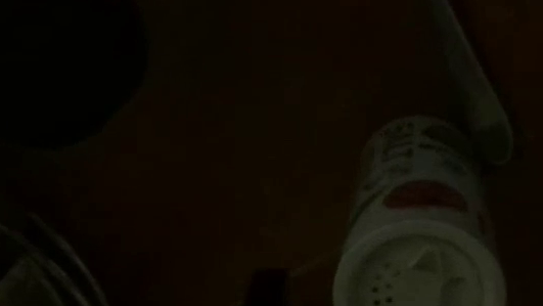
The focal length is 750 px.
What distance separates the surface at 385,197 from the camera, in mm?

194mm

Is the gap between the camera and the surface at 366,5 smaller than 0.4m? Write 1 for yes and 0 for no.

1

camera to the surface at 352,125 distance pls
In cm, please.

26.0cm

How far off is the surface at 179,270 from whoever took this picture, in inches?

11.6in

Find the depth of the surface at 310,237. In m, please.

0.280m

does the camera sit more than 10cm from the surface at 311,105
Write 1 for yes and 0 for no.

1

